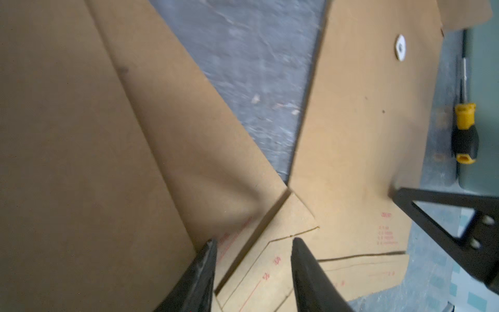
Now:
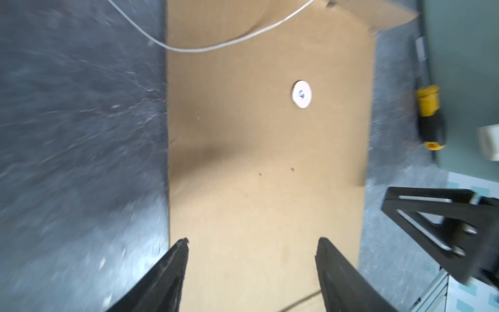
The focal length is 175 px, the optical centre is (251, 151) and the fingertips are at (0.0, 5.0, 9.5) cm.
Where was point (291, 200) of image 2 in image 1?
[378, 141]
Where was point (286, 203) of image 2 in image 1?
[374, 141]
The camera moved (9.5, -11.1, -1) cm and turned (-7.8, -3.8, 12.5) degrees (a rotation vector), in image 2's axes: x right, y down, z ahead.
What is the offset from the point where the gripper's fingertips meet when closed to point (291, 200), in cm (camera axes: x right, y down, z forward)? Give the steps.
Match in image 1: (378, 141)
Lens distortion: small
Without the rotation = (378, 141) rotated by (7.8, 3.8, -12.5) degrees = (392, 85)
Parallax in y = 85 - 200 = -115 px
Pixels from centre = 85 - 151 = -66 px
Depth = (focal length * move down - pixels from centre * move ahead) / parallax = (175 * (-11.1) - (-66) * (-1)) / (-115) = (-1942.5 - 66) / (-115) = -2008.5 / (-115) = 17.5 cm
Right of the camera ≈ 4.0 cm
Down from the camera ≈ 4.6 cm
Offset = (right, down, depth) - fingertips = (4.0, 4.6, 17.5) - (0.0, 5.0, 9.5) = (4.0, -0.4, 8.0) cm
Between the fingers? no
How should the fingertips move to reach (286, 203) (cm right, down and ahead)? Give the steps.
Match in image 1: (374, 141)
Lens distortion: small
Without the rotation = (374, 141) rotated by (7.8, 3.8, -12.5) degrees = (388, 86)
Parallax in y = 86 - 203 = -117 px
Pixels from centre = 86 - 151 = -65 px
Depth = (focal length * move down - pixels from centre * move ahead) / parallax = (175 * (-11.1) - (-65) * (-1)) / (-117) = (-1942.5 - 65) / (-117) = -2007.5 / (-117) = 17.2 cm
Right of the camera ≈ 3.3 cm
Down from the camera ≈ 4.8 cm
Offset = (right, down, depth) - fingertips = (3.3, 4.8, 17.2) - (0.0, 5.0, 9.5) = (3.3, -0.2, 7.7) cm
Between the fingers? no
